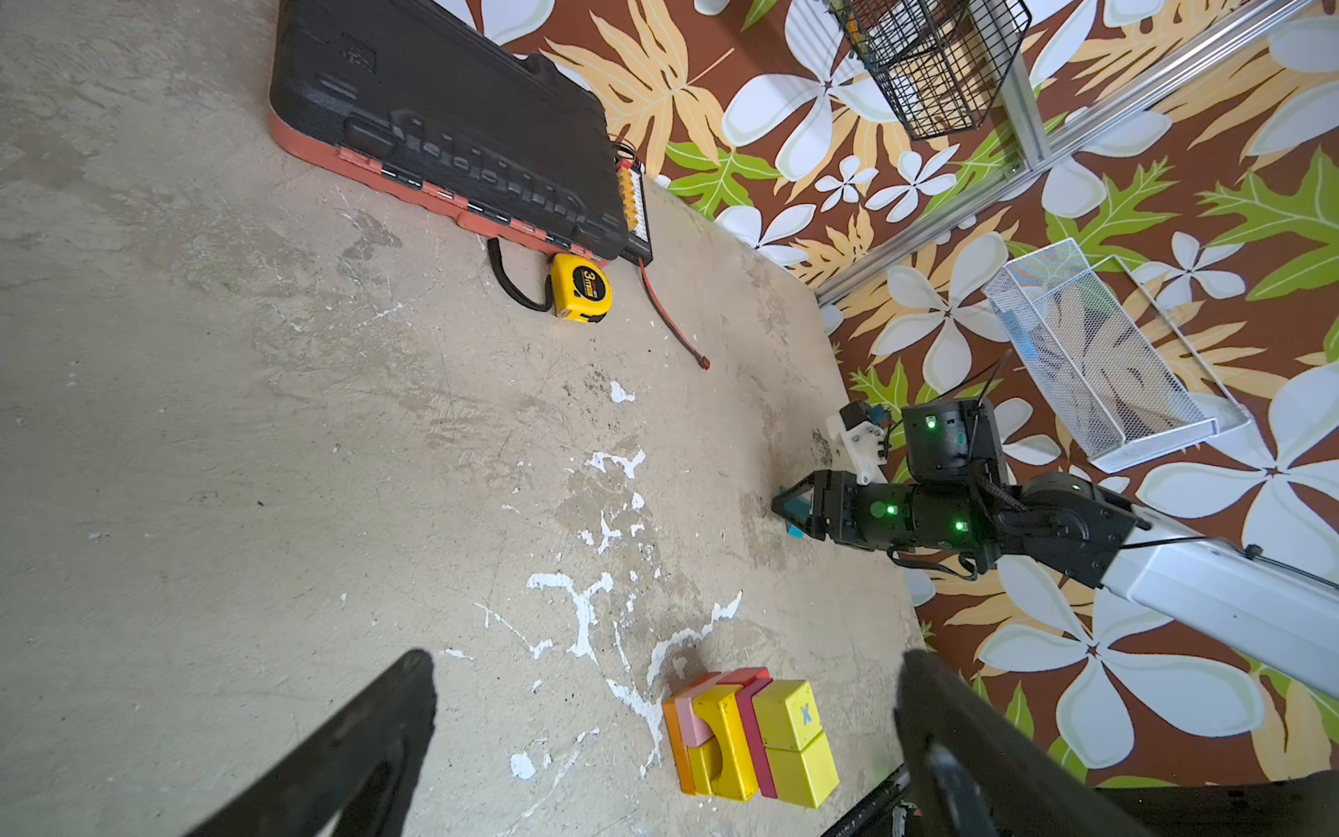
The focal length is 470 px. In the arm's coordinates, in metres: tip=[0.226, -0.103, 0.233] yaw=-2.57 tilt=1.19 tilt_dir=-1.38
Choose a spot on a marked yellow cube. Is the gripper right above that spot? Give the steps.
Marked yellow cube: at (783, 704)
Where the gripper would land: (356, 721)
Error right in the picture ≈ 0.217 m
Error up in the picture ≈ 0.008 m
Picture right, in the arm's axes = (cos(yaw), sin(yaw)) = (cos(-2.57), sin(-2.57)) = (-0.841, -0.541)
Picture up, in the arm's axes = (-sin(yaw), cos(yaw)) = (0.541, -0.841)
Move = error right × picture right + error up × picture up = 0.217 × (-0.841, -0.541) + 0.008 × (0.541, -0.841) = (-0.178, -0.124) m
New position = tip + move = (0.226, -0.103) + (-0.178, -0.124) = (0.048, -0.227) m
Length of the move = √((-0.178)² + (-0.124)²) = 0.217 m
Lined up (within 0.02 m)? 0.217 ≥ 0.02, so no
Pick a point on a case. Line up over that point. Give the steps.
Case: at (402, 102)
Where the gripper would land: (356, 721)
Error right in the picture ≈ -0.092 m, after correcting for the viewing angle (in raw pixels, the point is right of the landing spot)
Error up in the picture ≈ 0.332 m
Picture right, in the arm's axes = (cos(yaw), sin(yaw)) = (cos(-2.57), sin(-2.57)) = (-0.841, -0.541)
Picture up, in the arm's axes = (-sin(yaw), cos(yaw)) = (0.541, -0.841)
Move = error right × picture right + error up × picture up = -0.092 × (-0.841, -0.541) + 0.332 × (0.541, -0.841) = (0.257, -0.229) m
New position = tip + move = (0.226, -0.103) + (0.257, -0.229) = (0.483, -0.332) m
Length of the move = √(0.257² + (-0.229)²) = 0.344 m
Lined up before moving (within 0.02 m)? 0.344 ≥ 0.02, so no
